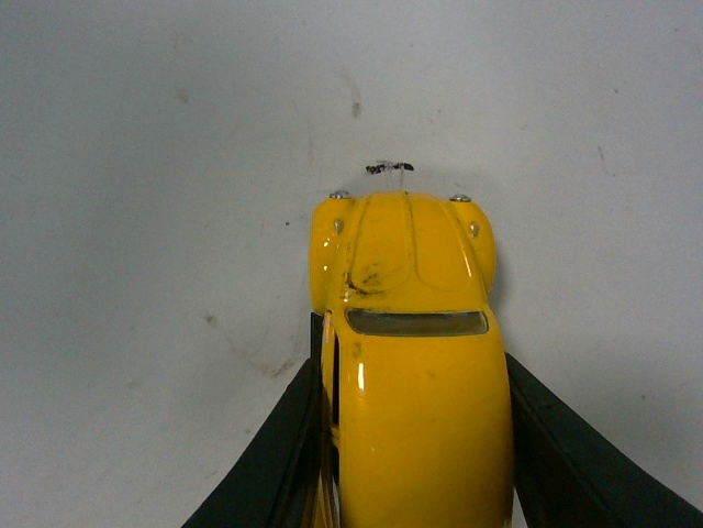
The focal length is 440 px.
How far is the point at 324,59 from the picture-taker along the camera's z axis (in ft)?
0.466

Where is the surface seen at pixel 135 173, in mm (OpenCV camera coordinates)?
(-63, -28, 126)

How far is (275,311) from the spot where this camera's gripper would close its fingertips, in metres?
0.037

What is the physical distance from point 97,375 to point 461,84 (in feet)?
0.458

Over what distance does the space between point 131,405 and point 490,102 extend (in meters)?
0.140

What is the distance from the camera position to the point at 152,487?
0.357 ft

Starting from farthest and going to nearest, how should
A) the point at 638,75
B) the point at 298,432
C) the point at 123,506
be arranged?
the point at 638,75
the point at 123,506
the point at 298,432

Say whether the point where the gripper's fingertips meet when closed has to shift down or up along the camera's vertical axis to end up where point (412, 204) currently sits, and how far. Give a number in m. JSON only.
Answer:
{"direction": "up", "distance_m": 0.038}

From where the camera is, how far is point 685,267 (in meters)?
0.137

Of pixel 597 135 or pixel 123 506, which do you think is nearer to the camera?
pixel 123 506

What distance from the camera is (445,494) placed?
2.95 inches

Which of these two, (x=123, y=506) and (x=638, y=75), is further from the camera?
(x=638, y=75)

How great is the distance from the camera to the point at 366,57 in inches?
5.66

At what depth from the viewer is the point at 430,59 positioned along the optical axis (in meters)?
0.146

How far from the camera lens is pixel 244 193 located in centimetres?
12.8

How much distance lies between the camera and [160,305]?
11.8cm

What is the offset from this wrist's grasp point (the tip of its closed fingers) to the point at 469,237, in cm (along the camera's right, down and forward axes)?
(2.0, -3.0, 0.5)

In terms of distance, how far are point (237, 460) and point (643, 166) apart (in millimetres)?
151

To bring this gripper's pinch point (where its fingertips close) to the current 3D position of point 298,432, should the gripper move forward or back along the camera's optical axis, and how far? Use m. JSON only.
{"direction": "back", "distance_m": 0.024}

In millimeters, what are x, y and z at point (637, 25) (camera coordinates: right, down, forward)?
(103, -88, 156)

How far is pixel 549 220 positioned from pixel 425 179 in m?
0.041

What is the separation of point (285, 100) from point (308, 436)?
102 millimetres

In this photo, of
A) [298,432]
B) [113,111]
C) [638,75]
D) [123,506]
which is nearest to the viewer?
[298,432]

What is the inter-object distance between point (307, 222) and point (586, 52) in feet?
0.381

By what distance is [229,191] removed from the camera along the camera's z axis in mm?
128

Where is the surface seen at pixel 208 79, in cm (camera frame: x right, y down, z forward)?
(-4.5, -5.9, 13.6)

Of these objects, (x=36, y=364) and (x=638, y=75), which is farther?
(x=638, y=75)
